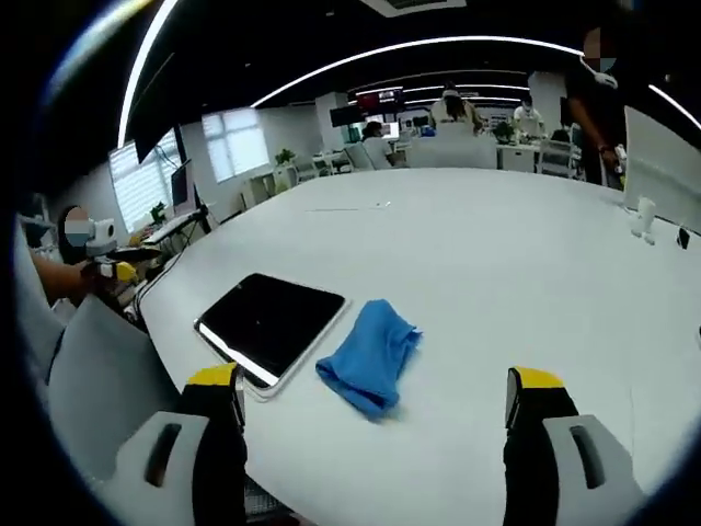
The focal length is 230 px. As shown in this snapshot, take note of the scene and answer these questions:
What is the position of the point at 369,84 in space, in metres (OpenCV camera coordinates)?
(0.144, -4.269, 4.190)

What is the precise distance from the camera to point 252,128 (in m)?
4.001

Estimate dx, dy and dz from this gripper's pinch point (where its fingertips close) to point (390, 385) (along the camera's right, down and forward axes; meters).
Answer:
(0.010, 0.037, 0.034)

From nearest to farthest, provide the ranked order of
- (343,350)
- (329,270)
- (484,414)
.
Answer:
(484,414) → (343,350) → (329,270)

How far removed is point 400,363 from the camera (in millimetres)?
196

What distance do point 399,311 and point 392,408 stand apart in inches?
4.72

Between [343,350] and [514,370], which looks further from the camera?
[343,350]

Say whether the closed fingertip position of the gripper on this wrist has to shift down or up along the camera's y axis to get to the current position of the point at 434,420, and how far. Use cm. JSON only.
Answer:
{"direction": "down", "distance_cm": 6.7}

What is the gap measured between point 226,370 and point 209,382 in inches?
0.50

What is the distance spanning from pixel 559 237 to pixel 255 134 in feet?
18.040

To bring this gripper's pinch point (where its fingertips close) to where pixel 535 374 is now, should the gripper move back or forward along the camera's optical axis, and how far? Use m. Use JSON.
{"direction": "back", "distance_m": 0.056}

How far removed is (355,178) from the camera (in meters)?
1.135

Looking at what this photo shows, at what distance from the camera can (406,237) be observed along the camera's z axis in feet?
1.423

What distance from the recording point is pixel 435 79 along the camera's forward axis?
3.498 m

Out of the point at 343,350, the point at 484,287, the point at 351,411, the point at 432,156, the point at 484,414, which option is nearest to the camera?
the point at 484,414

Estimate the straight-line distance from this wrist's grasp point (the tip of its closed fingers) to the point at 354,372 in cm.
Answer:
5.7

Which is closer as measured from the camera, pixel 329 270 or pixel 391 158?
pixel 329 270

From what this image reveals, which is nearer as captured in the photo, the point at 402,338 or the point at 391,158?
the point at 402,338

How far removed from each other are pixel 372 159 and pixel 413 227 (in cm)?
215.7

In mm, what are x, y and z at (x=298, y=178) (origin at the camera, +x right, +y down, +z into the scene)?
(-1118, -1518, 3651)

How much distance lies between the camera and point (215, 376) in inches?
3.16

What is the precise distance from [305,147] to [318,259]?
18.490 feet

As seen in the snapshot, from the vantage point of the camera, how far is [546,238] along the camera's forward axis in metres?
0.335

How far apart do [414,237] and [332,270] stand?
16.8cm

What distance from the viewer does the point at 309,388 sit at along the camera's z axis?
19.3 centimetres

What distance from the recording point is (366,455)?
0.131m

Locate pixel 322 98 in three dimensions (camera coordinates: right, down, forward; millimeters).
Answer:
(-1050, -4316, 4696)
